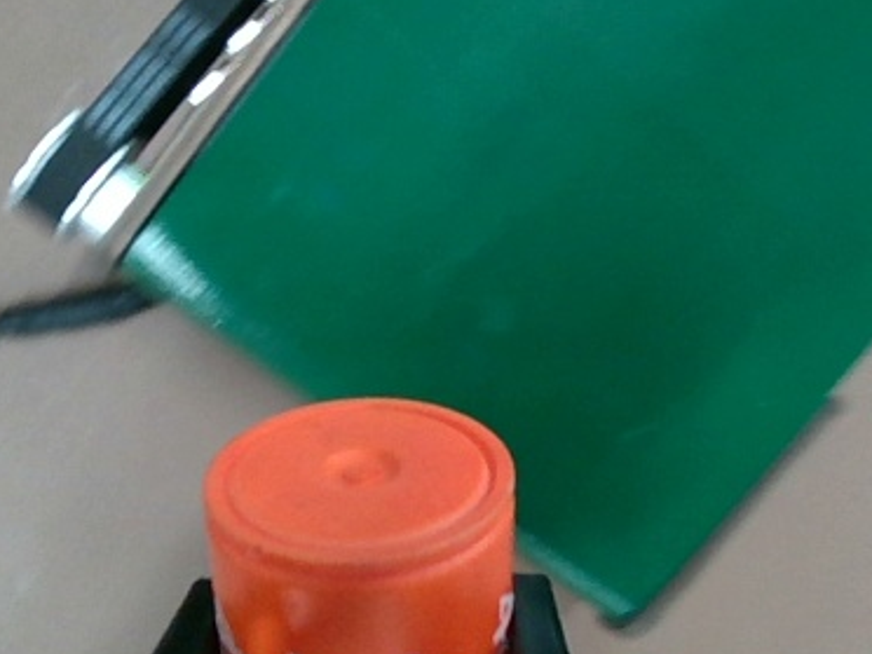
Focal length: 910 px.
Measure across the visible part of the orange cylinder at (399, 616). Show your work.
True size ≈ 4.2 cm
Endpoints: (216, 616), (509, 616)
Size in the image = 509 − 216 = 293 px
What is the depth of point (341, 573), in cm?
11.5
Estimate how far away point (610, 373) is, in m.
0.210
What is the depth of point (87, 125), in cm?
19.8
